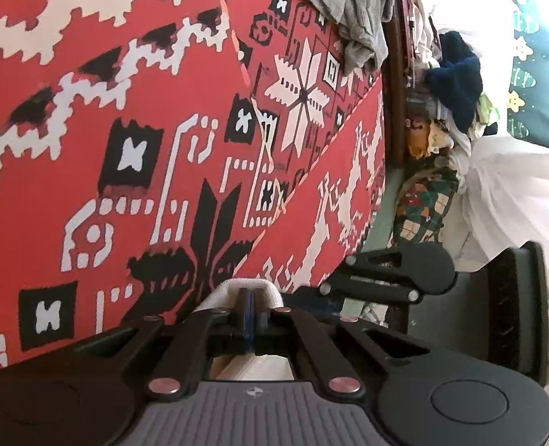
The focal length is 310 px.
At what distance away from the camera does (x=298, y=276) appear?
0.948ft

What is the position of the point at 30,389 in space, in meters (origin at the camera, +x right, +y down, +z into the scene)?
(-0.054, 0.038, 0.044)

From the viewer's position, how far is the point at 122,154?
0.360ft

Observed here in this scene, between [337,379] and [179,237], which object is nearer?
[337,379]

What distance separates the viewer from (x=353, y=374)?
0.210 feet

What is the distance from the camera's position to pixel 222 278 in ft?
0.612

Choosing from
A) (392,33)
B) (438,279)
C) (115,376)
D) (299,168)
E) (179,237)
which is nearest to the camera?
(115,376)

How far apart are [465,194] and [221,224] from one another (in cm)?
105.4

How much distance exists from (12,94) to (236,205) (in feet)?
0.449

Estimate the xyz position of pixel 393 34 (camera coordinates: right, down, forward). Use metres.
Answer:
(0.289, -0.444, 0.585)

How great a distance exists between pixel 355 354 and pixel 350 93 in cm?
29.5

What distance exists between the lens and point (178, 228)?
0.479 feet

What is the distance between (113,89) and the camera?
0.321 feet

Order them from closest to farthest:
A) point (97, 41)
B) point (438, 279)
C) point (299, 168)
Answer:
point (97, 41) → point (438, 279) → point (299, 168)

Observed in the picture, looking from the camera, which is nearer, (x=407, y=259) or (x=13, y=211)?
(x=13, y=211)

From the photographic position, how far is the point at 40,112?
0.247 feet

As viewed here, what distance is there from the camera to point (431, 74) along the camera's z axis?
67.4 centimetres

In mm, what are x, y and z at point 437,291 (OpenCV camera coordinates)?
(120, 50, 198)

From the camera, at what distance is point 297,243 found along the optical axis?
269 millimetres

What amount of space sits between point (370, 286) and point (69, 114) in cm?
19.8

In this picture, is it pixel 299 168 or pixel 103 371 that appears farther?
pixel 299 168

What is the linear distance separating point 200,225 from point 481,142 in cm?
100.5
